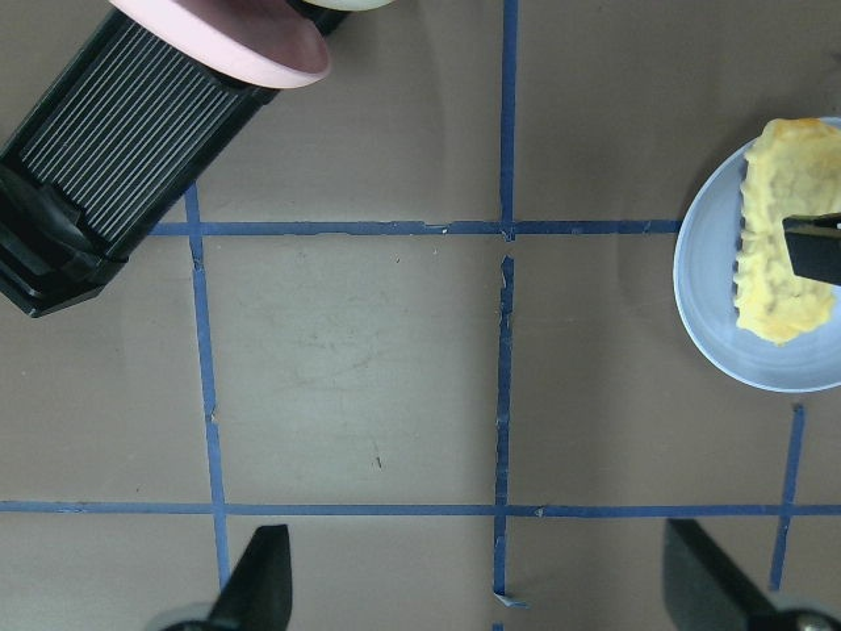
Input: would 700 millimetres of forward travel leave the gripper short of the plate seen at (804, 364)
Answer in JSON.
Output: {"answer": false}
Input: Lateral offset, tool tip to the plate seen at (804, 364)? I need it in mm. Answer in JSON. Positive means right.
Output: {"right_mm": 283}
